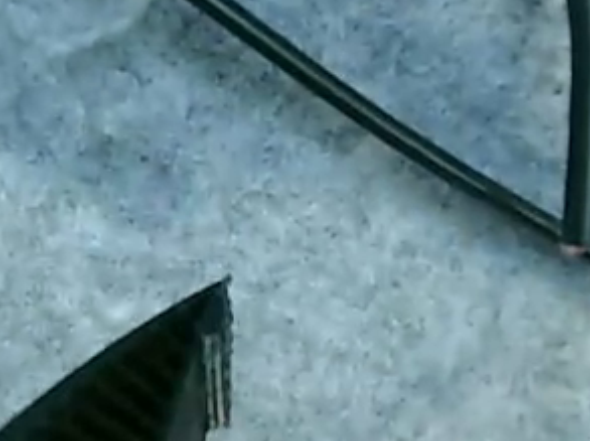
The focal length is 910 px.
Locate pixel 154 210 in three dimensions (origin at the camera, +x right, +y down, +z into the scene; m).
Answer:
(-0.024, -0.002, 0.155)

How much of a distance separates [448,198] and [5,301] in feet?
0.260

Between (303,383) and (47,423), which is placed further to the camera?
(303,383)

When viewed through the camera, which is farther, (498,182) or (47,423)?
(498,182)

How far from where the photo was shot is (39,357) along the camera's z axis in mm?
163

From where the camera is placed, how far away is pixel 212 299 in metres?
0.131

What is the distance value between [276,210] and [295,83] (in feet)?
0.071

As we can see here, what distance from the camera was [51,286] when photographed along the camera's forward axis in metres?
0.159

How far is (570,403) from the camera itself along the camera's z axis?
16.1cm

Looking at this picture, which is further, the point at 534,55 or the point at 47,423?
the point at 534,55

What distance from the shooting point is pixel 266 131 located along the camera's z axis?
15.1 cm

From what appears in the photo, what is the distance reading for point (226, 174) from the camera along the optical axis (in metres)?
0.153

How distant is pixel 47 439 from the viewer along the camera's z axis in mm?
100

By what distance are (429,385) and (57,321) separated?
0.067 metres

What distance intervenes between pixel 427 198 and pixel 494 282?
1.9cm

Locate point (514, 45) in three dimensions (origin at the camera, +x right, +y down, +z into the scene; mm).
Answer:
(35, -28, 145)

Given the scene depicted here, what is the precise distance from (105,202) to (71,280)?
16mm

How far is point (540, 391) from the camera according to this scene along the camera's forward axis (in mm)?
161

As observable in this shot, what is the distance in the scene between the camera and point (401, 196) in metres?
0.153

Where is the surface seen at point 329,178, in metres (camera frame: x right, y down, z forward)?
(0.006, -0.007, 0.152)
